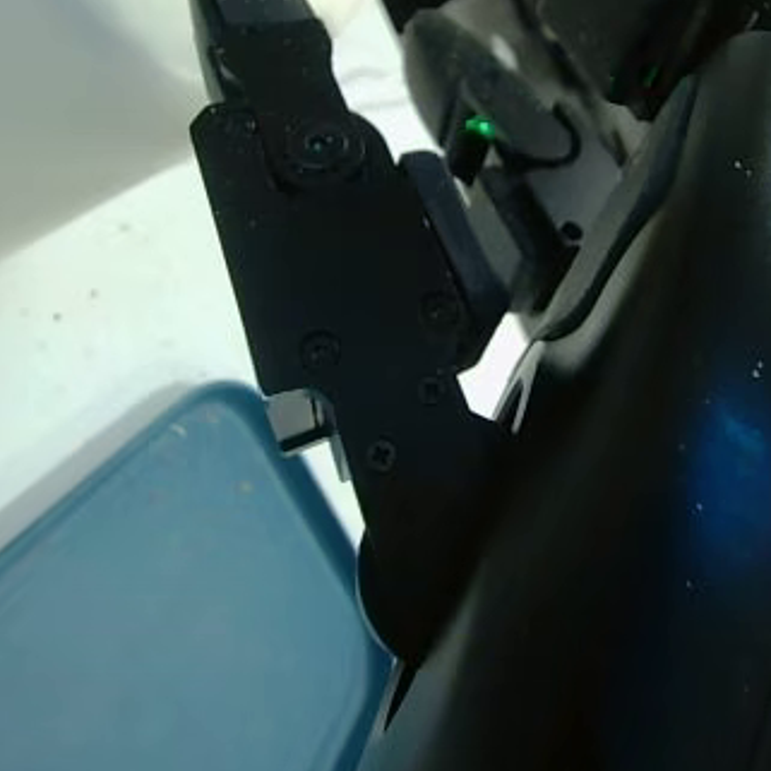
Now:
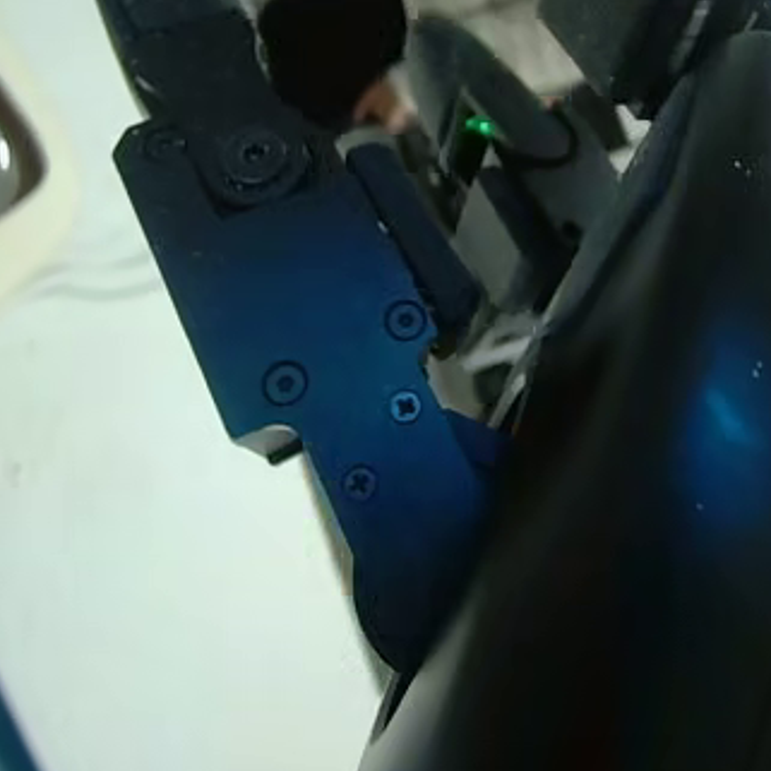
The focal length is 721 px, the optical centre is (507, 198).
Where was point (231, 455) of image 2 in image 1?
hidden
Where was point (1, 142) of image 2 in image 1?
out of view
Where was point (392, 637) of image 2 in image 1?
on the gripper
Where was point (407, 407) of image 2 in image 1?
on the gripper
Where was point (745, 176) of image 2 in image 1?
on the gripper
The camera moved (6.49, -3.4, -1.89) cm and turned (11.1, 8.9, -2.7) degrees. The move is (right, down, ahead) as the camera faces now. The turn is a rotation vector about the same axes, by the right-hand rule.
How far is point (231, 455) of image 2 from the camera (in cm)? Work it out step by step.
Same point in image 1: hidden, so can't triangulate
Depth ≈ 49.8 cm
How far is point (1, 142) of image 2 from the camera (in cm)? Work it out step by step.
Same point in image 1: out of view, so can't triangulate
Depth ≈ 21.5 cm
